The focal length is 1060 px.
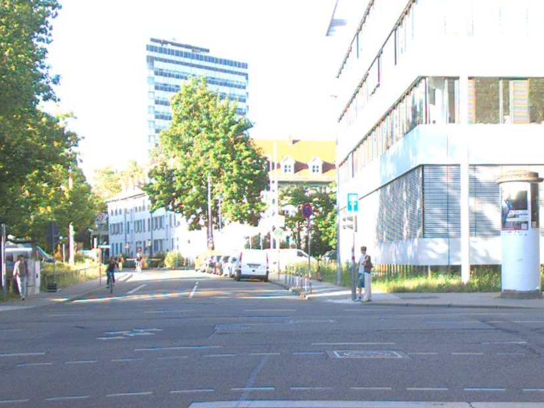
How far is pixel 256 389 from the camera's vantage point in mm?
12370

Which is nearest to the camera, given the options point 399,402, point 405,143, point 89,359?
point 399,402

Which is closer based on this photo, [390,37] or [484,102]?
[484,102]

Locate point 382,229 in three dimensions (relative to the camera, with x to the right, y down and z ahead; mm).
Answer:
(6492, 1390, 61717)

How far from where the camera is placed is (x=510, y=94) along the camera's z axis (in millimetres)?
51835

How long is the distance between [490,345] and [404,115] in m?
35.9

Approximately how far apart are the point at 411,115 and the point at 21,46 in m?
21.6

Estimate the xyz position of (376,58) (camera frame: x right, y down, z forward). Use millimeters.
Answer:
(6286, -8308, 63420)

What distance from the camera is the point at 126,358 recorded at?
16.9 meters

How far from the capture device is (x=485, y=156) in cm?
4669

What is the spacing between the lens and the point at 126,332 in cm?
2231

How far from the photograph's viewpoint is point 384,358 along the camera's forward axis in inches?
615

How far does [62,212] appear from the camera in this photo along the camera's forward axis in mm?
57514

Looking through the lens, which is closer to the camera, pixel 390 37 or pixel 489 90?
pixel 489 90

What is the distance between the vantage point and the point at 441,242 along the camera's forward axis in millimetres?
46486

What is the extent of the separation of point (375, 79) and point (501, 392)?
54614 mm

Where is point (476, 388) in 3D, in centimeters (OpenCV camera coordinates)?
(242, 209, 1235)

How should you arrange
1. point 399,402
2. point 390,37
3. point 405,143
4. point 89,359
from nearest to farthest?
point 399,402 → point 89,359 → point 405,143 → point 390,37

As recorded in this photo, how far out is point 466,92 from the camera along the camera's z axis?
42880 mm

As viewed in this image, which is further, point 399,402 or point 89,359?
point 89,359

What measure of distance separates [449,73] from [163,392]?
36383mm

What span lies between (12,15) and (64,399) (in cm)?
2386

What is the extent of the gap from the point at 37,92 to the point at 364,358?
25572 millimetres
